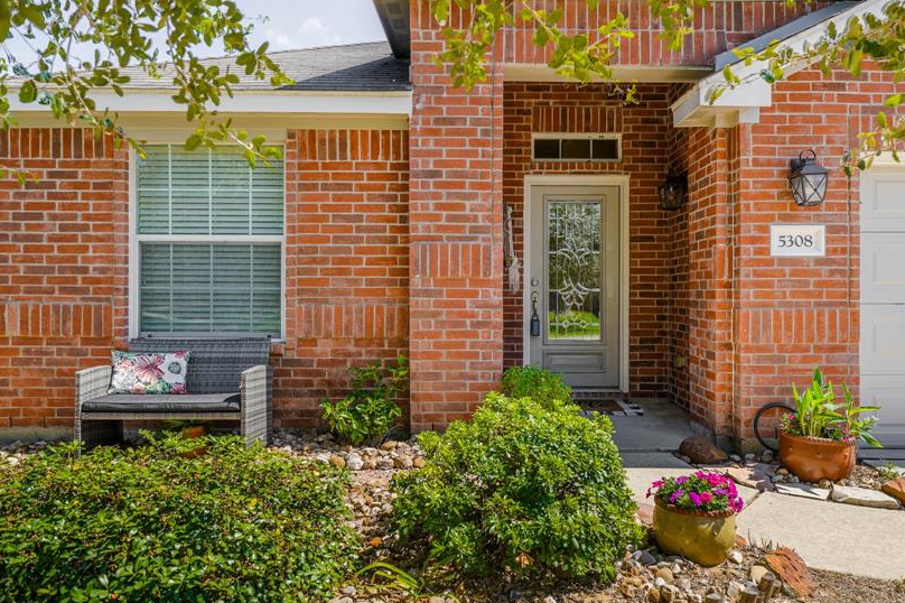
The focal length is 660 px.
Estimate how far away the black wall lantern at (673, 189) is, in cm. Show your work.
Opposite edges: (673, 173), (673, 211)
Actual size ≈ 37.4 cm
Apparent size = 211 − 173 = 38 px
Distance from the camera = focal length × actual size / apparent size = 660 × 37.4 / 38 = 649.6 cm
